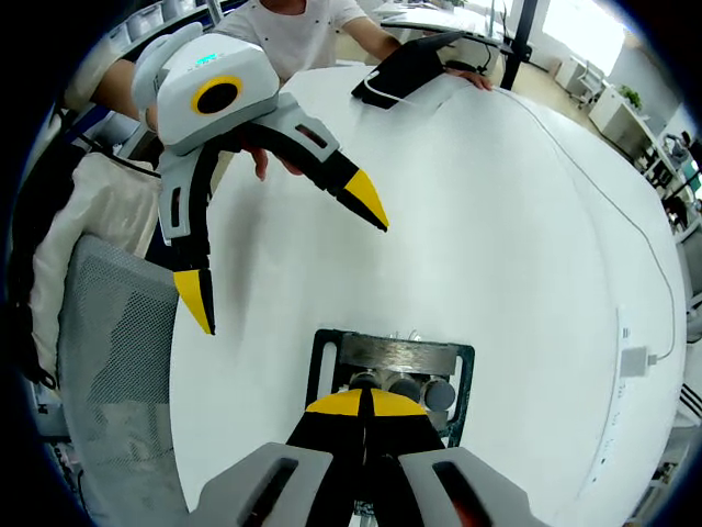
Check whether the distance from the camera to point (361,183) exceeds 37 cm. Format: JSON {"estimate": false}
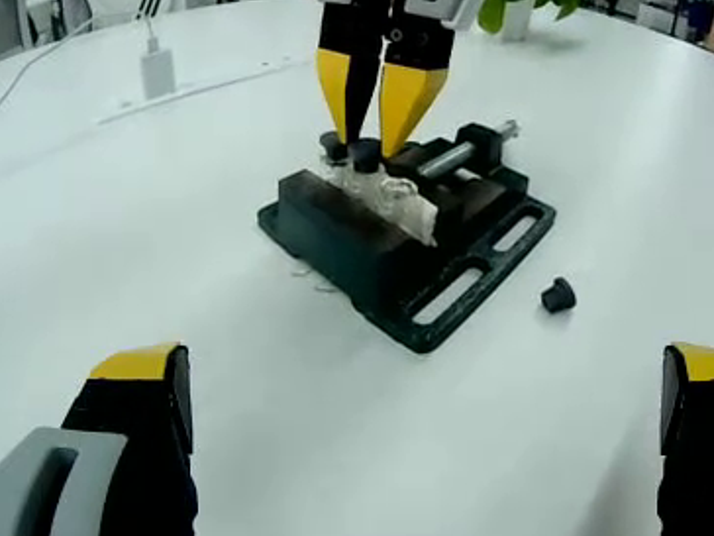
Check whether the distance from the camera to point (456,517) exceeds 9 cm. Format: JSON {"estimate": true}
